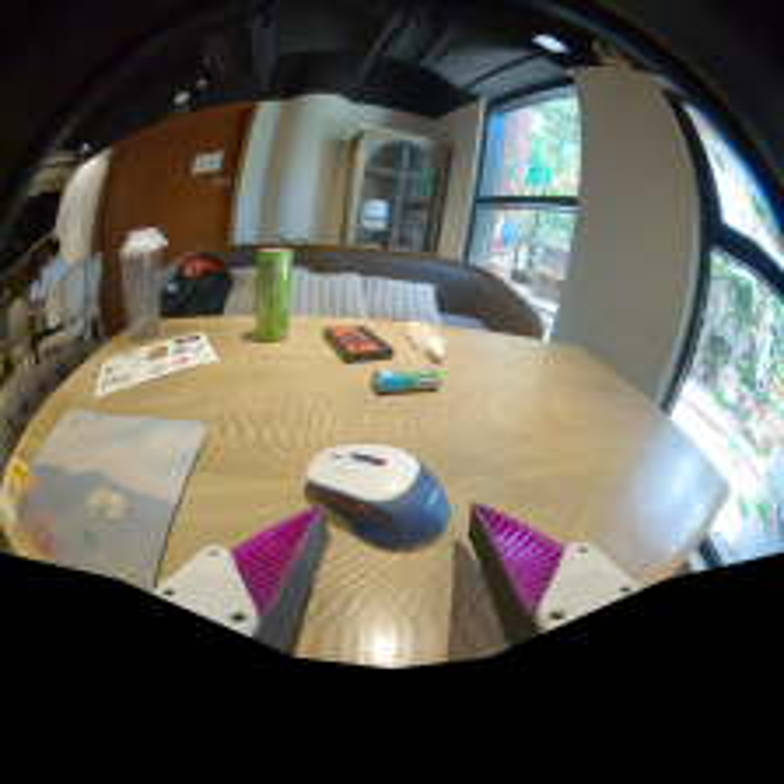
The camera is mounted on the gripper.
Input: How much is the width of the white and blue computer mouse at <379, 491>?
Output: 6.5 centimeters wide.
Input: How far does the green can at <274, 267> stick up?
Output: Its top is 14.2 centimeters up.
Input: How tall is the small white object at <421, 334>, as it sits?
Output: It's 2.2 centimeters tall.
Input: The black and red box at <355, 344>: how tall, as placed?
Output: It's 1.7 centimeters tall.
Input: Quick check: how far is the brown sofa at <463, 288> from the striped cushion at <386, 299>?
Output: roughly 47.5 centimeters
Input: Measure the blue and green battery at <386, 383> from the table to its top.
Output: I'd say 2.2 centimeters.
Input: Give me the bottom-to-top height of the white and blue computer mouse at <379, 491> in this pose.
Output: It's 3.8 centimeters tall.
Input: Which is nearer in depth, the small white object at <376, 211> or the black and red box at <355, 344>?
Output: The black and red box is in front.
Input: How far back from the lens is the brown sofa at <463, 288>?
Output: Depth: 150.2 centimeters.
